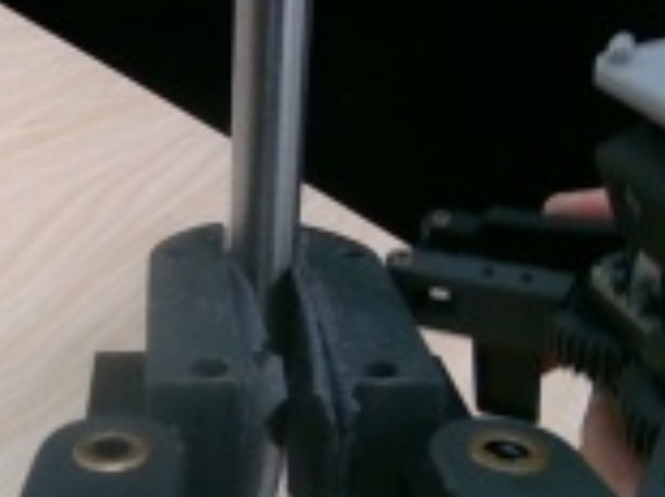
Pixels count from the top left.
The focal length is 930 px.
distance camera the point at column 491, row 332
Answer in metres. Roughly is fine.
0.26
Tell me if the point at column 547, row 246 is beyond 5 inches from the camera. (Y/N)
Y.
